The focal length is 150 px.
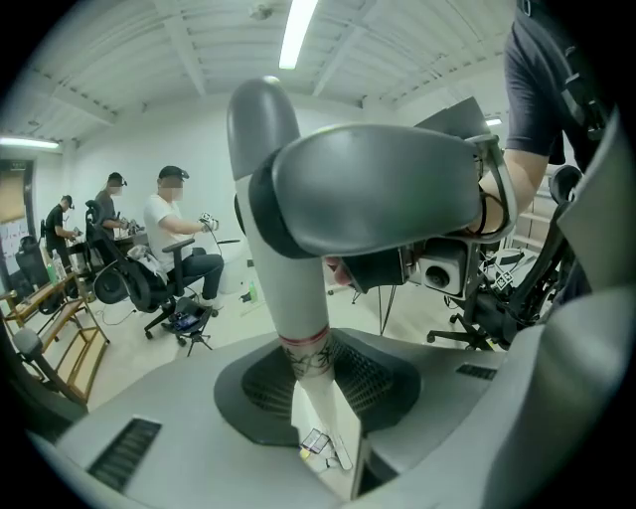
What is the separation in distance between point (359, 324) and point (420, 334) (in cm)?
48.7

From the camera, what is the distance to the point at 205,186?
169.4 cm

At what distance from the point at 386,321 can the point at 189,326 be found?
1252 mm

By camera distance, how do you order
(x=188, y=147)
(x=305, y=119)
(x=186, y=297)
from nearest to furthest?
(x=186, y=297) → (x=188, y=147) → (x=305, y=119)

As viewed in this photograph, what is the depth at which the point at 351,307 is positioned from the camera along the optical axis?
4.274 feet

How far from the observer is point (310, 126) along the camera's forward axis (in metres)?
1.876

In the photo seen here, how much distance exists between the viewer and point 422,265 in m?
0.114

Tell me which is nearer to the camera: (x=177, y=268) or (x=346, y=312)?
(x=177, y=268)

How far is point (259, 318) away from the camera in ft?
3.839

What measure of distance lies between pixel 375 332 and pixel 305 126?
266.7cm

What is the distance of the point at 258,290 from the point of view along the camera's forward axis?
157.3cm

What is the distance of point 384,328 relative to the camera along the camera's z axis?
942 mm

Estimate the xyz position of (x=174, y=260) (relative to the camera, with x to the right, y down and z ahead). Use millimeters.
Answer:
(-933, 75, 797)

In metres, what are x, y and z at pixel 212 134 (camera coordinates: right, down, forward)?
(-1.371, -1.573, 1.507)

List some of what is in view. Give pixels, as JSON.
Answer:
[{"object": "red-banded handle", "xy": [297, 299]}]

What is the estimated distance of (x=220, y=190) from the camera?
177.8 centimetres

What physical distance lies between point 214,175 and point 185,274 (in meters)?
1.487

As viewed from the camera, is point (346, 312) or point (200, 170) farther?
point (200, 170)
